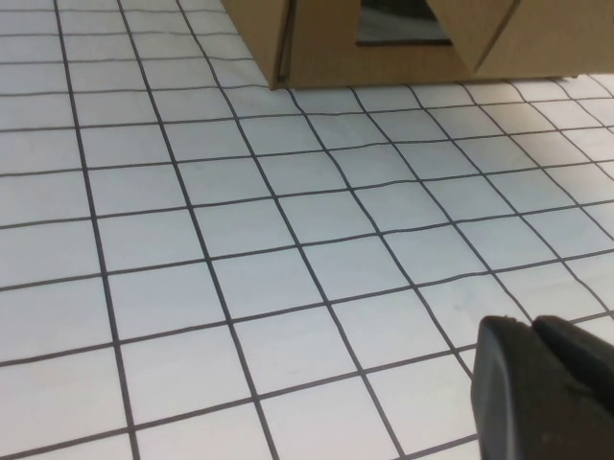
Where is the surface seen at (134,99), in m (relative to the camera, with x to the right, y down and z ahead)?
(-0.103, -0.086, 0.363)

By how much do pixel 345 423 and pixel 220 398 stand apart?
5.0 cm

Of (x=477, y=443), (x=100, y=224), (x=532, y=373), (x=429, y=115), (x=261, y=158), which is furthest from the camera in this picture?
(x=429, y=115)

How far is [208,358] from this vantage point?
240mm

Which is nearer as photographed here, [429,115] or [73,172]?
[73,172]

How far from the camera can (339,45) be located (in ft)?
1.273

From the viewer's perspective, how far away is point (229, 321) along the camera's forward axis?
255 millimetres

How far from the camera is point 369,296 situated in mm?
280

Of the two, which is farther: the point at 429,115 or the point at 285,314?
the point at 429,115

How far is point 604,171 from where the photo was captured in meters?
0.400

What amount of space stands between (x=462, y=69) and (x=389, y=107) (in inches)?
3.11

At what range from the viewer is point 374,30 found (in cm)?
39.2

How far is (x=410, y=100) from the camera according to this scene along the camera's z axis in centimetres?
42.4

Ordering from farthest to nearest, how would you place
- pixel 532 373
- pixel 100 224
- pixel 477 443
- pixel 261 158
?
pixel 261 158, pixel 100 224, pixel 477 443, pixel 532 373

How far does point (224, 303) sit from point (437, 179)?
0.167 meters

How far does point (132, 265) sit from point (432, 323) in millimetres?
142

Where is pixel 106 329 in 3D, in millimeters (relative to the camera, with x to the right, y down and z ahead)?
(-80, 38, 242)

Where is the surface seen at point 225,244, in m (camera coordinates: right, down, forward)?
(-0.037, 0.004, 0.288)

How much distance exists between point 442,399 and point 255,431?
8.1cm

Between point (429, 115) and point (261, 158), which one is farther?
point (429, 115)

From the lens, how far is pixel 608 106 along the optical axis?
0.472 meters

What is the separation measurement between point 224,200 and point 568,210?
0.691 ft

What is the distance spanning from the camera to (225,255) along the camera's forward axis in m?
0.283
